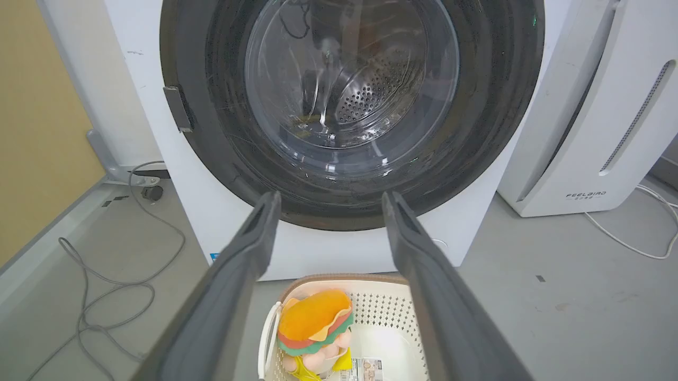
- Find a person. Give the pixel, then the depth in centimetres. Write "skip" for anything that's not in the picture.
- skip
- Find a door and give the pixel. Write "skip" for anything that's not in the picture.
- (349, 106)
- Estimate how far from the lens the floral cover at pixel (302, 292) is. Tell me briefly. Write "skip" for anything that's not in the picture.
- skip
